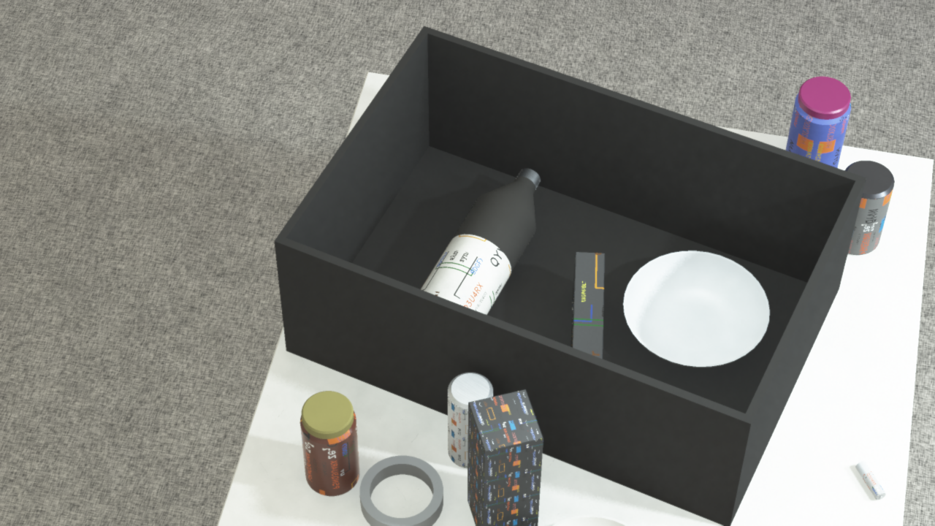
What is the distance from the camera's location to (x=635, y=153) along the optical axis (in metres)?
2.584

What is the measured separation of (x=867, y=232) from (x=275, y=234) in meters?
1.255

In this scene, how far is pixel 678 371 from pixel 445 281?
31.6cm

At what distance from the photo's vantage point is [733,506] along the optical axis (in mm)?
2353

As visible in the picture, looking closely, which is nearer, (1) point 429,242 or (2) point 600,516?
(2) point 600,516

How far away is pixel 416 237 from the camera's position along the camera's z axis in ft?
8.735

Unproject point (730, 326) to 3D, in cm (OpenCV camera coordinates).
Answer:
(33.6, 8.1, 256.8)

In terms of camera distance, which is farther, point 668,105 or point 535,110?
point 668,105

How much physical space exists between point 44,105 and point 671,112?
1.594 m

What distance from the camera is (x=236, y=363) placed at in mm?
3353

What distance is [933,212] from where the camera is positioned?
3568mm

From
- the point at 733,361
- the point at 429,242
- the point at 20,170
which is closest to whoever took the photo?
the point at 733,361

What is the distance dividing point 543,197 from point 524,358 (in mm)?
435

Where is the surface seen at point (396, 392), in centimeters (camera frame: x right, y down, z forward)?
(-8.9, 16.1, 250.4)

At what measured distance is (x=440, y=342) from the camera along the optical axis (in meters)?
2.377

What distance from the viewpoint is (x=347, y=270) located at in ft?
7.722

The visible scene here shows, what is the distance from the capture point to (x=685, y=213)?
2627 millimetres
